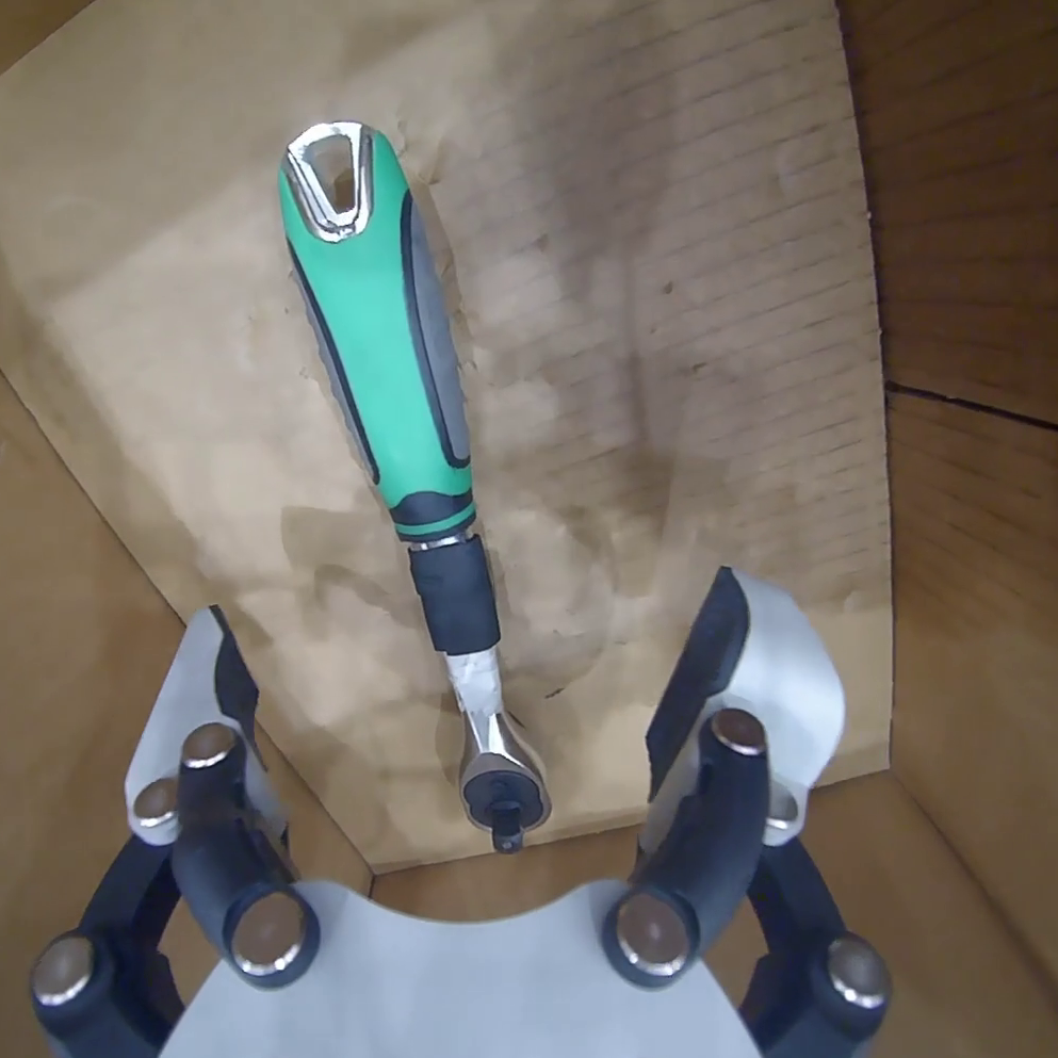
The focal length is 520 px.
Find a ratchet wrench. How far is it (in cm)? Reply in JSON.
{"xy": [395, 424], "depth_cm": 11.9}
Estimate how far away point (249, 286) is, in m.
0.126
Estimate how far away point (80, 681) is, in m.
0.144
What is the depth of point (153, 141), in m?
0.111
